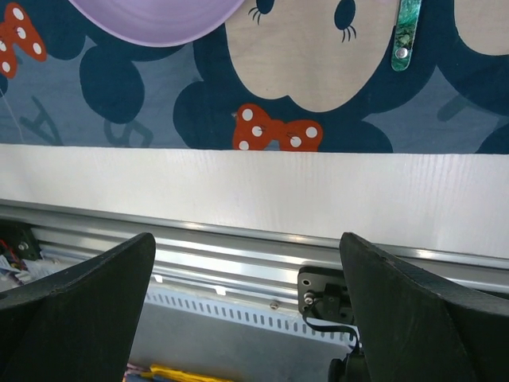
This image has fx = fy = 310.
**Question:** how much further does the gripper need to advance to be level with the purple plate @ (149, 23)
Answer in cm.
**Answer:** Roughly 17.4 cm.

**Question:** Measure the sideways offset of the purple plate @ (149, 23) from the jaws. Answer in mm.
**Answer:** 77 mm to the left.

